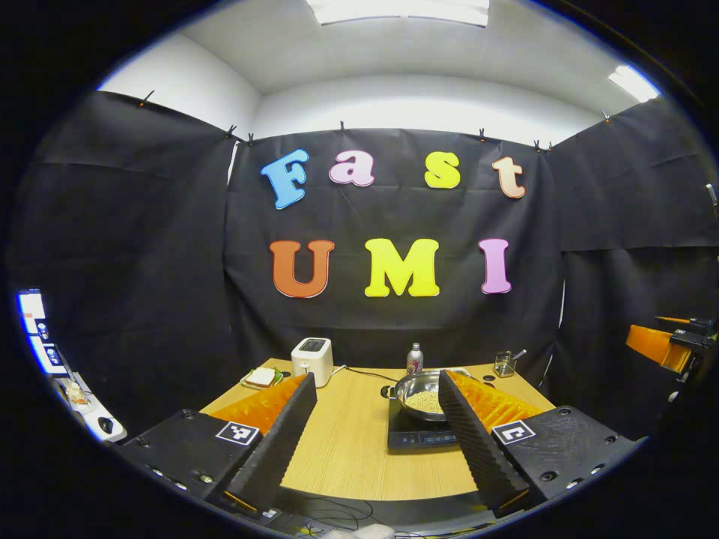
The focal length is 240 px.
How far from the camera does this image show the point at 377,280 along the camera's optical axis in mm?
984

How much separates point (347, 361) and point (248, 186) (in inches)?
40.53

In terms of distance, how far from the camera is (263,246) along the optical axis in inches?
40.05

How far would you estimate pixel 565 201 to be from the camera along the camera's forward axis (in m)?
0.781

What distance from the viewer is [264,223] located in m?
1.013

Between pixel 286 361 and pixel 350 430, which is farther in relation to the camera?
pixel 286 361

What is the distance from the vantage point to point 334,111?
1108 mm

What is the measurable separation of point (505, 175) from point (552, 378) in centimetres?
121.4

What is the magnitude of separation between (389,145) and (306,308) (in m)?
0.930

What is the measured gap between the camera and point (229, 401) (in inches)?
22.80

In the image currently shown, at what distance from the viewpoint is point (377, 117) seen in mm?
1084

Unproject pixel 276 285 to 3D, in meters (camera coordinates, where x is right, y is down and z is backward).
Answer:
(-0.368, 0.079, -1.016)

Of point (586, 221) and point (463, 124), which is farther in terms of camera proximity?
point (463, 124)

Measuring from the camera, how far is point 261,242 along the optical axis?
3.335 ft

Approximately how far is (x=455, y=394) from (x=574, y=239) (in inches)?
45.13

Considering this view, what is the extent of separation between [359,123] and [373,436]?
1.522m

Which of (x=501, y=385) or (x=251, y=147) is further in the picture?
(x=251, y=147)

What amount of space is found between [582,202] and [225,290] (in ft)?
5.654

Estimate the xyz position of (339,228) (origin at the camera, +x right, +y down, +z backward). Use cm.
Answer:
(-8.6, -19.6, -100.2)

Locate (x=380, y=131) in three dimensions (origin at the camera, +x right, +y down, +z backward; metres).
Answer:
(0.082, -0.768, -0.990)

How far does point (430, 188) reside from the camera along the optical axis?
97.3 centimetres
